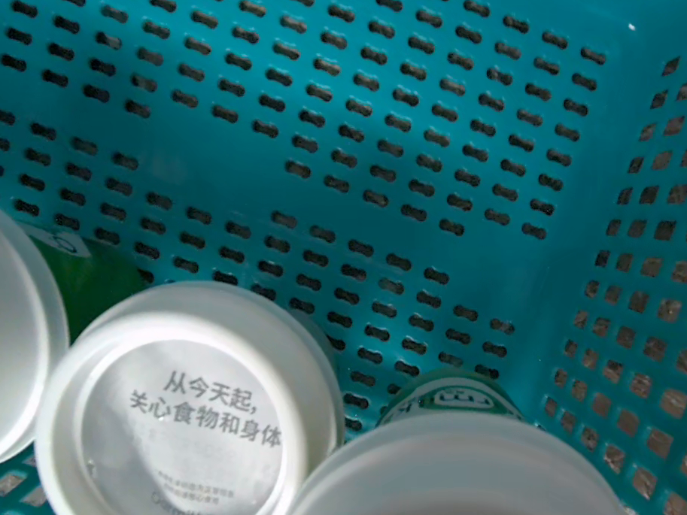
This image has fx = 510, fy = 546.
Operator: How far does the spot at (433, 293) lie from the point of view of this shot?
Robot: Estimated at 19.2 centimeters.
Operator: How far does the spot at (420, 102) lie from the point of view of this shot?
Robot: Estimated at 19.3 centimeters.
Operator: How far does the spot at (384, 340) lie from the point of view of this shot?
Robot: Estimated at 19.6 centimeters.
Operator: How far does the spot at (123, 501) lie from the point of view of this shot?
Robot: Estimated at 13.5 centimeters.
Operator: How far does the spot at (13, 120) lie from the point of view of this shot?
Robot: Estimated at 22.3 centimeters.
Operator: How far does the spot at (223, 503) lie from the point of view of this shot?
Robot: Estimated at 13.4 centimeters.
